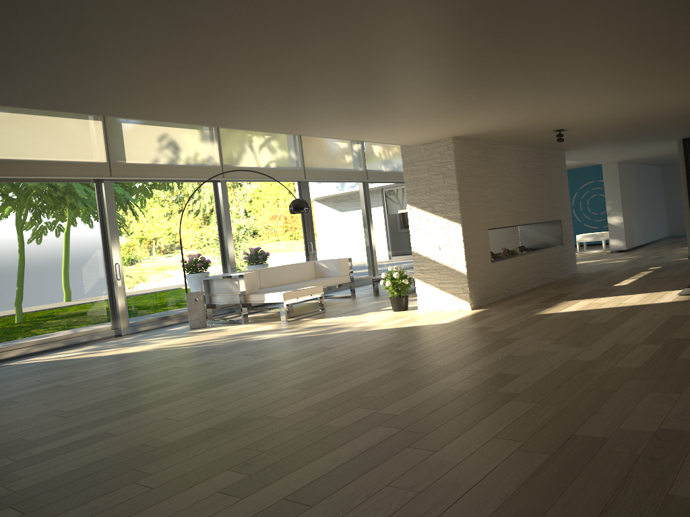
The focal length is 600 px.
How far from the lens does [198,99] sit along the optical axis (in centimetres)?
385

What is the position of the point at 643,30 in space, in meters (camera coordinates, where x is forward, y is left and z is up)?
(3.44, -1.72, 1.27)

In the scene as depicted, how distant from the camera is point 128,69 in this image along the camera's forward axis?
309 centimetres

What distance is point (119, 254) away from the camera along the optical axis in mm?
7960

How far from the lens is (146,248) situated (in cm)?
829

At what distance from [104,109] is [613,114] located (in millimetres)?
5117

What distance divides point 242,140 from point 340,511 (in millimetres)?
8148

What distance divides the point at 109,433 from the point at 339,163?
8.64 metres

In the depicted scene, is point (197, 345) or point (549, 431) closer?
point (549, 431)

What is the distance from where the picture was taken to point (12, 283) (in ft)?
22.9

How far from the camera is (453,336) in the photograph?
5237 millimetres

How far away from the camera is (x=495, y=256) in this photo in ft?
26.2

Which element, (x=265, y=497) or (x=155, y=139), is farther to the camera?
(x=155, y=139)

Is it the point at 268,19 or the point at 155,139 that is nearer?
the point at 268,19

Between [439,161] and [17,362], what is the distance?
205 inches

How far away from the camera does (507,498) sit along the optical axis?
2061 mm

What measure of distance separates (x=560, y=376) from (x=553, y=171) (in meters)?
6.18

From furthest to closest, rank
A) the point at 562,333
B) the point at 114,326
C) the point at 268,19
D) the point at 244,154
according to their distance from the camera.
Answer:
the point at 244,154 → the point at 114,326 → the point at 562,333 → the point at 268,19

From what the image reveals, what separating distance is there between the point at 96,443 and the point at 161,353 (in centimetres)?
293

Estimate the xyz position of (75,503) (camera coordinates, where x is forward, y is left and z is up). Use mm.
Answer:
(2437, 1101, -1033)

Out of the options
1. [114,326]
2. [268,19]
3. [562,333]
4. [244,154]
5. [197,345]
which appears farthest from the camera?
[244,154]

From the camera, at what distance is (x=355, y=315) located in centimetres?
739

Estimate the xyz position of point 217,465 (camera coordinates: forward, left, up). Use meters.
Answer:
(2.69, 0.57, -0.97)
